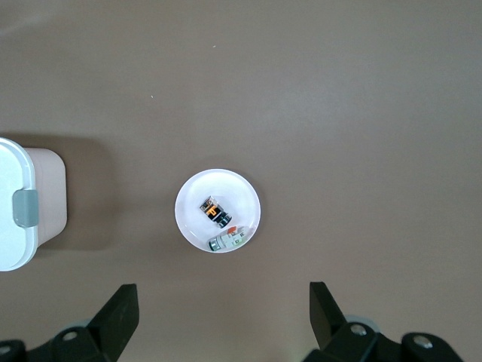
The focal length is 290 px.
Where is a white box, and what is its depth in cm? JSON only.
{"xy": [19, 204], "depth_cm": 49.3}
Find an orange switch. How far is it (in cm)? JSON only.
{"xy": [215, 212], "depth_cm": 61.0}
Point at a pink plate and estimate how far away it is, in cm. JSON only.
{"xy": [239, 197], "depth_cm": 63.6}
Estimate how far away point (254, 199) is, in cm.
62.8
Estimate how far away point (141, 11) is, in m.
0.60
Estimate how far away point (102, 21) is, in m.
0.60
